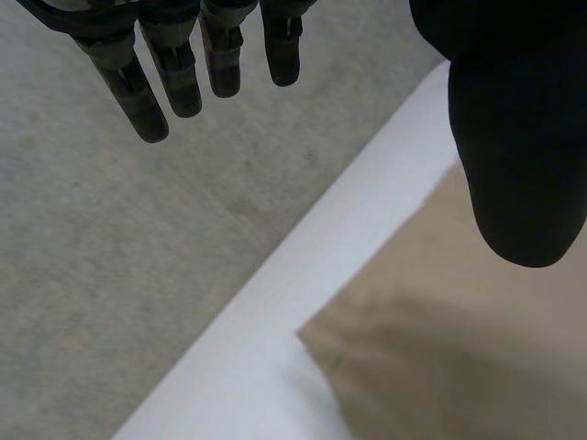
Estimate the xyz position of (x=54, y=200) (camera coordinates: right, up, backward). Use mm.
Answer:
(-368, 35, -547)

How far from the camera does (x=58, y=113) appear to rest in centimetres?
55.5

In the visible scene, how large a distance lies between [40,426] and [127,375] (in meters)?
0.129

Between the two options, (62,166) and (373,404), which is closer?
(373,404)

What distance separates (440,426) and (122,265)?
0.526 m

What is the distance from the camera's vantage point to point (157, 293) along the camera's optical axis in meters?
0.604

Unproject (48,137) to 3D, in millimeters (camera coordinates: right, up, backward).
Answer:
(-378, 132, -548)

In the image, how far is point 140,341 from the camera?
23.24 inches

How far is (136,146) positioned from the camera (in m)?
0.601

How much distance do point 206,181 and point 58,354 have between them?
35.7cm

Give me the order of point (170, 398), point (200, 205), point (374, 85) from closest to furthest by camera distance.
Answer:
point (170, 398) → point (200, 205) → point (374, 85)

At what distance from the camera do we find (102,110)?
58.1cm

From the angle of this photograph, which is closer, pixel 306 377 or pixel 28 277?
pixel 306 377

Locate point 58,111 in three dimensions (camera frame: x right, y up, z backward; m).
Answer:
(-0.367, 0.174, -0.555)

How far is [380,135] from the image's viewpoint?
2.584ft

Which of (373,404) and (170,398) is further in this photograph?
(170,398)

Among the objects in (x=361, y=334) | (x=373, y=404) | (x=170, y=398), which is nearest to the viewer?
(x=373, y=404)

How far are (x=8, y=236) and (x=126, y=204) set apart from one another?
0.164m

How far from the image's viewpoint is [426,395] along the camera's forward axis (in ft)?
0.759

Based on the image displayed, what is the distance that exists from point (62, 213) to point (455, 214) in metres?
0.552

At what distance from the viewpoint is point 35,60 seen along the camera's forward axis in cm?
54.5

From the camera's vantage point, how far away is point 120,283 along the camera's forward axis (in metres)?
0.581

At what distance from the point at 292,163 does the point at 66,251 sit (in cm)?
42.0
